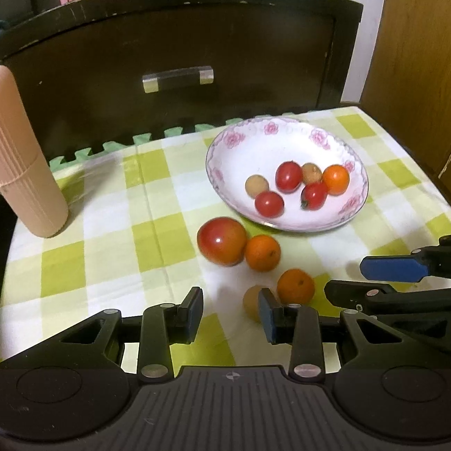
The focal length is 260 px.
[INFO] more distant of the large glossy red fruit at (222, 238) / the white flowered plate at (253, 146): The white flowered plate
[INFO] the tan ribbed cylinder at (35, 188) distance from viewpoint: 19.1 cm
[INFO] the large glossy red fruit at (222, 238) physical width: 4.2 cm
[INFO] the red tomato at (289, 172) camera distance: 26.6 cm
[INFO] distance from camera to the green-and-white checked cloth at (126, 252): 24.0 cm
